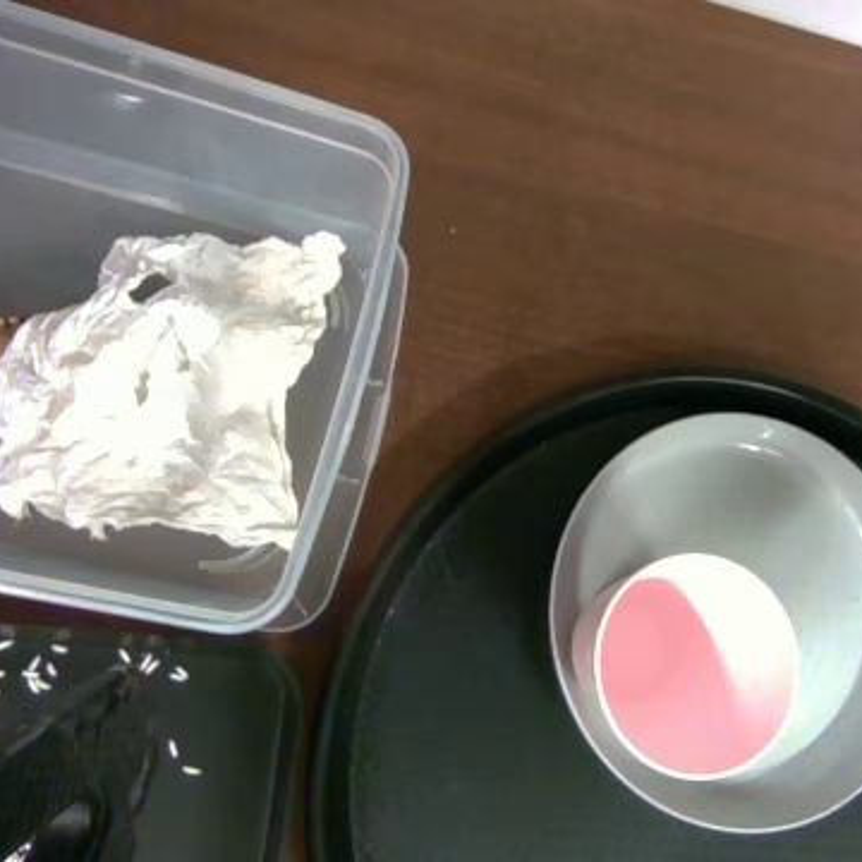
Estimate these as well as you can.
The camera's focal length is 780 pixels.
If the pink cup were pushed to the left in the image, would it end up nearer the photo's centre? yes
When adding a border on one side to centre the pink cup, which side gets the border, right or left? right
